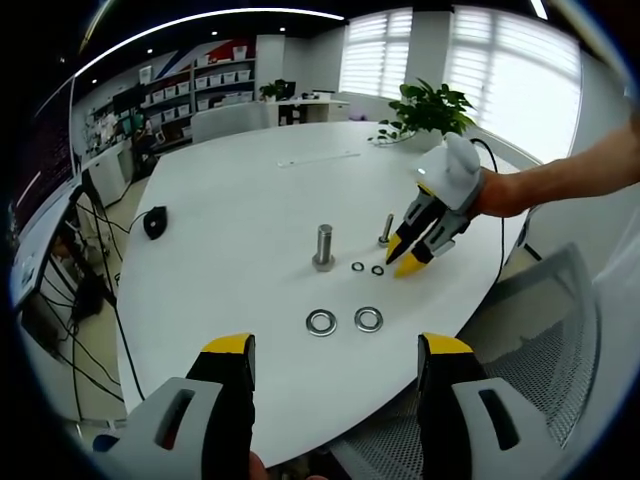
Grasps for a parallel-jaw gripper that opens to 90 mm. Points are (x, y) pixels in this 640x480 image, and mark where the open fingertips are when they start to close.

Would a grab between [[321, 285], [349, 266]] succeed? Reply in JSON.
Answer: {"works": false, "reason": "misses"}

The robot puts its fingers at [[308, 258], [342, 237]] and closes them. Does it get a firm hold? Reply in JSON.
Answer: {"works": true}

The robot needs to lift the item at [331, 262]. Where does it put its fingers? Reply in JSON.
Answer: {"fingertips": [[311, 253], [337, 239]]}

